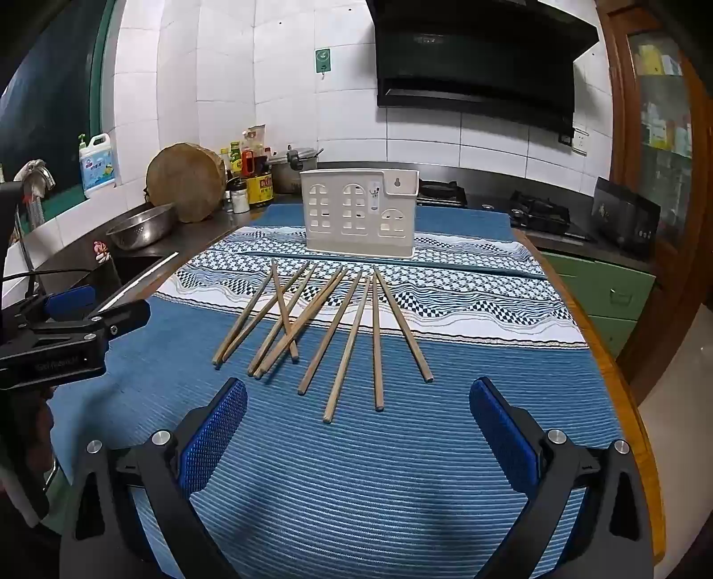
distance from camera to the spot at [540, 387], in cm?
21.8
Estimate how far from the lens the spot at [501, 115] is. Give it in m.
0.827
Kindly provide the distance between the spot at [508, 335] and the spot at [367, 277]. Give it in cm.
21.5
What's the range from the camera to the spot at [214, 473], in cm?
16.3
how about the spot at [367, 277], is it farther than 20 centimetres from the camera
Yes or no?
Yes
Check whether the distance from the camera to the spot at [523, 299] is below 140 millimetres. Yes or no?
No
